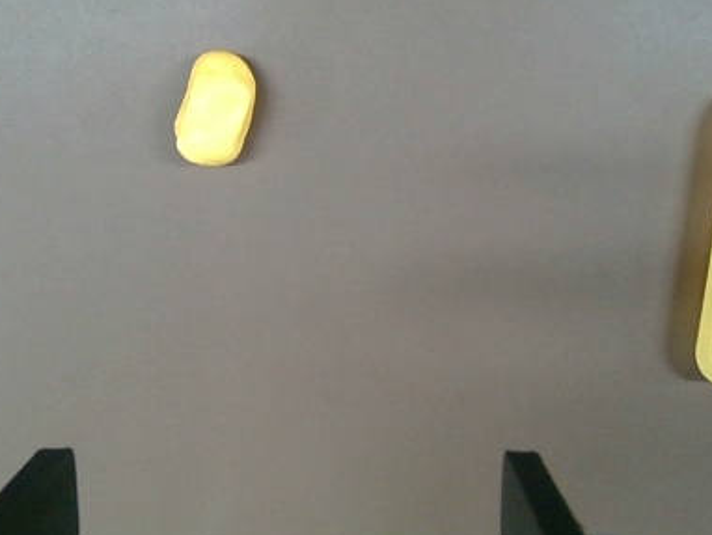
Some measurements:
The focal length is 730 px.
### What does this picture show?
A small, rounded yellow object lies on a plain grey surface, with part of another yellow object at the right edge and two dark gripper fingers at the bottom.

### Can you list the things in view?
There is a small rounded yellow lump, part of a yellow object at the right edge, and two dark gripper fingertips.

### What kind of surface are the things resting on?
They are on a plain, smooth grey surface.

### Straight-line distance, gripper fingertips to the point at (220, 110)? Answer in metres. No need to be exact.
0.43

